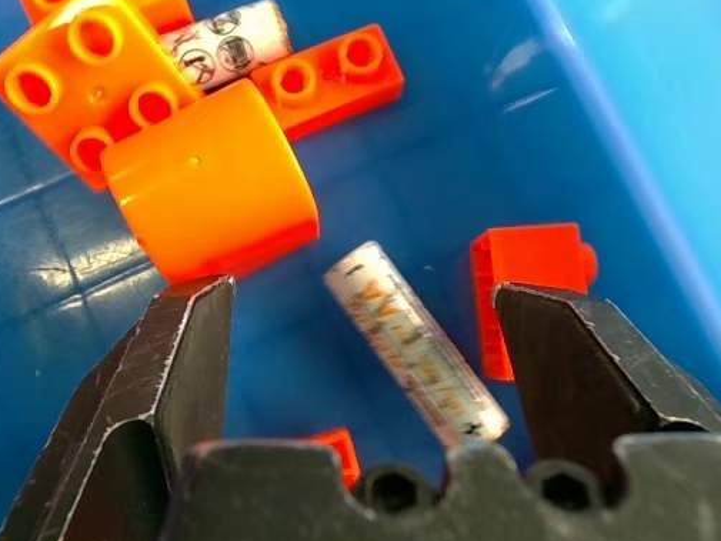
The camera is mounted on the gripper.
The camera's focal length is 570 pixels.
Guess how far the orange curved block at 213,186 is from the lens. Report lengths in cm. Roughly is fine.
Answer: 10 cm or so.
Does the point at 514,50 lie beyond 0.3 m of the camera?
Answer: No
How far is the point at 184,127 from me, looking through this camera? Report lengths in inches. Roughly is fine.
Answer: Roughly 4 in.
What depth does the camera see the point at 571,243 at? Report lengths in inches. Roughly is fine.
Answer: I'd say 4 in.
